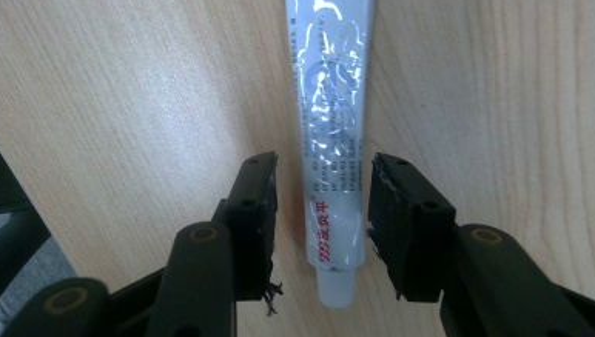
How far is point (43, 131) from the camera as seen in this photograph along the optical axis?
0.382 ft

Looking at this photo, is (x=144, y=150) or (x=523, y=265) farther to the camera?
(x=144, y=150)

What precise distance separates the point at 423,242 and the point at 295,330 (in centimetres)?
10.0

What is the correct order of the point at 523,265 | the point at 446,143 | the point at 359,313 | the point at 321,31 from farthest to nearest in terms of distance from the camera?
the point at 359,313
the point at 446,143
the point at 321,31
the point at 523,265

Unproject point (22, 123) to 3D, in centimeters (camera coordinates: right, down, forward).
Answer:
(-9.7, -1.6, 11.5)

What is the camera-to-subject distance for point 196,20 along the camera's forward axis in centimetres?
11.0

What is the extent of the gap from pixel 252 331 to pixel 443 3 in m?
0.152

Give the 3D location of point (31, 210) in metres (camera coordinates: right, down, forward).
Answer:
(-0.263, 0.041, 0.324)

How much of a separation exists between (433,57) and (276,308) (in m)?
0.120

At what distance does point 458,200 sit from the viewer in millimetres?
137

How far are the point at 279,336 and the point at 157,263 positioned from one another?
63 millimetres

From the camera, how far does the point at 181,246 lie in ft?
0.216

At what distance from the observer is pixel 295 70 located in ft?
0.357

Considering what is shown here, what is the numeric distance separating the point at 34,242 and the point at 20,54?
0.280 metres

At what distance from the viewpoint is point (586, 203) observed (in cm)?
14.2

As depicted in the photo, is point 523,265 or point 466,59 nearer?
point 523,265

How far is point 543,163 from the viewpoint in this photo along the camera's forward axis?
0.444 feet

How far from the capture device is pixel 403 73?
12.0cm

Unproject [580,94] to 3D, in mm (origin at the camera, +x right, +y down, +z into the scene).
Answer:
(107, -28, 128)

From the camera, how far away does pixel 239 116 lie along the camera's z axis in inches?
4.73

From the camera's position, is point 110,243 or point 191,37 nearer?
point 191,37

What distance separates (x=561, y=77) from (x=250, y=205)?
4.99 inches

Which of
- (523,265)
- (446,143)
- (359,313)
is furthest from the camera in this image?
(359,313)
